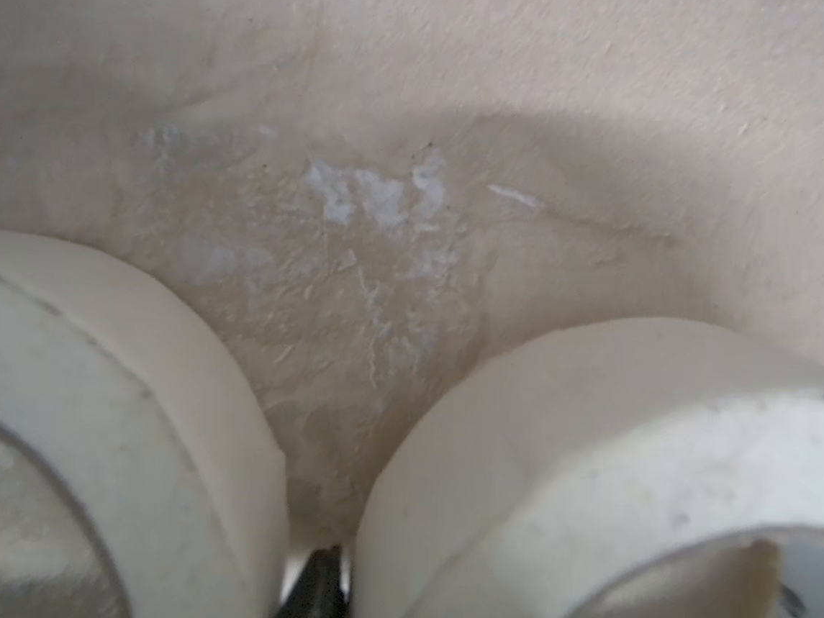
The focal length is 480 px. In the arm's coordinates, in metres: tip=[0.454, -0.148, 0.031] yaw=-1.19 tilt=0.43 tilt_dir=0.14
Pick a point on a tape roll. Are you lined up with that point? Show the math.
Tape roll: at (773, 443)
Going straight down, the gripper lands at: (411, 574)
Gap right in the picture: about 0.042 m
Gap up in the picture: about 0.035 m
Picture right, in the arm's axes = (cos(yaw), sin(yaw)) = (cos(-1.19), sin(-1.19)) = (0.372, -0.928)
Picture up, in the arm's axes = (-sin(yaw), cos(yaw)) = (0.928, 0.372)
Move = gap right * picture right + gap up * picture up = 0.042 * (0.372, -0.928) + 0.035 * (0.928, 0.372) = (0.048, -0.026) m
Target = tip + move = (0.454, -0.148) + (0.048, -0.026) = (0.502, -0.174) m
Distance to move = sqrt(0.048^2 + (-0.026)^2) = 0.055 m
Lined up (within 0.02 m)? 0.055 >= 0.02, so no
